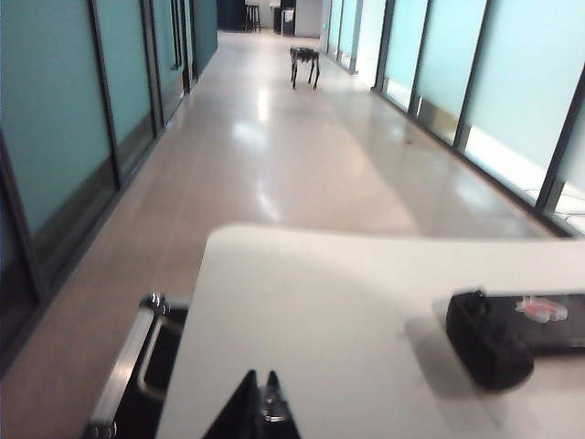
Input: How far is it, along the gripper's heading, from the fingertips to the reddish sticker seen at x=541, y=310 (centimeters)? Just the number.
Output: 27.8
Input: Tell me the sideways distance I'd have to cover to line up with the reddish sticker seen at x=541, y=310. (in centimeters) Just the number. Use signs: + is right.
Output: +26.1
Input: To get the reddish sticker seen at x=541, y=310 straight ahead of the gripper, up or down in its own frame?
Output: down
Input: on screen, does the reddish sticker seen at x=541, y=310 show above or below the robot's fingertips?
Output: above
